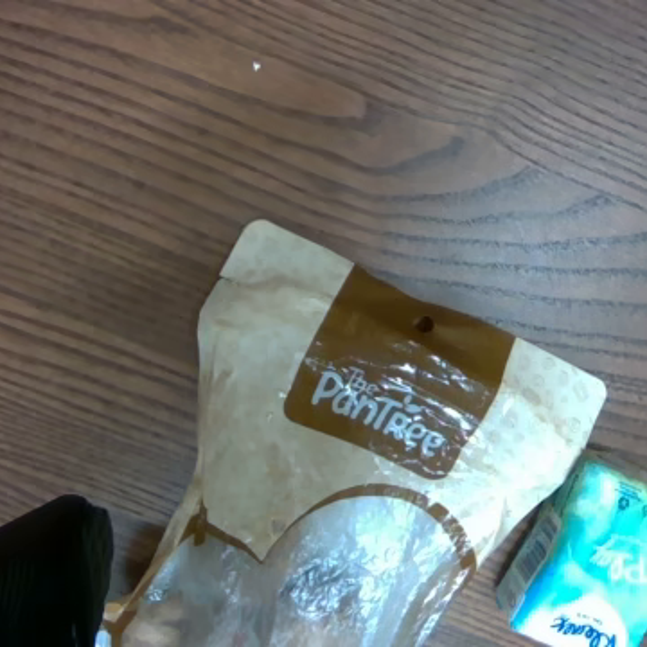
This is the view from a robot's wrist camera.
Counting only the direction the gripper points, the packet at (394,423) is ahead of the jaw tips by 10.9cm.
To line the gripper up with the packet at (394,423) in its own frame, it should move 0.5cm to the right and 5.6cm down.
